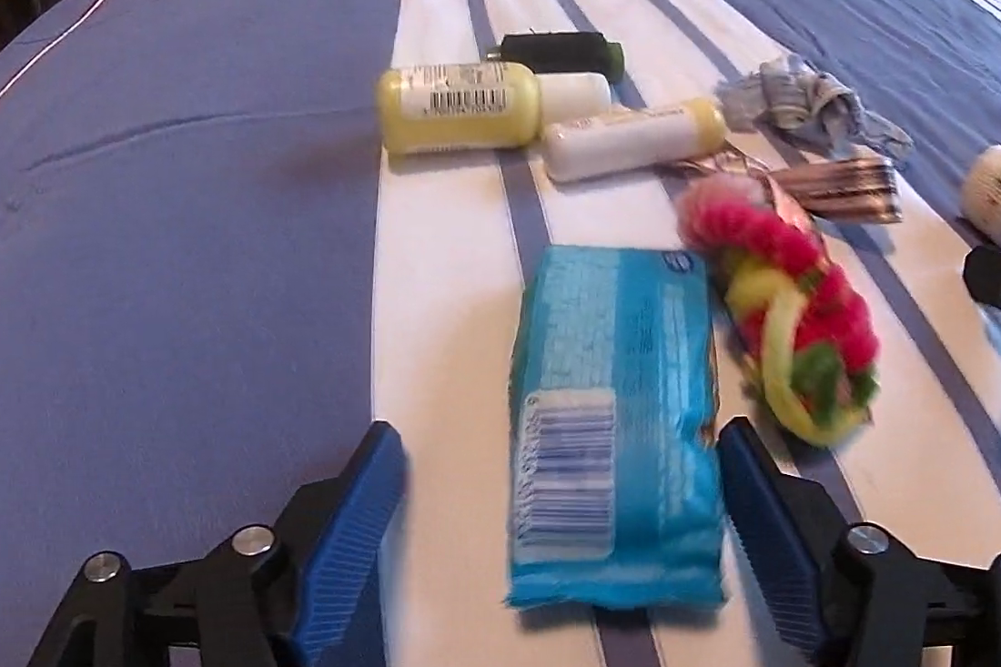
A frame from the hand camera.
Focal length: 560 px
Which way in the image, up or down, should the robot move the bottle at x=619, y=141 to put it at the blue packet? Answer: down
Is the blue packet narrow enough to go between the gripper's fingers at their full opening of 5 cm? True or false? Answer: true
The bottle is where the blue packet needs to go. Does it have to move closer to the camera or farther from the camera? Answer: farther
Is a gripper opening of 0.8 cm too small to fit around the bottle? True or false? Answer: true
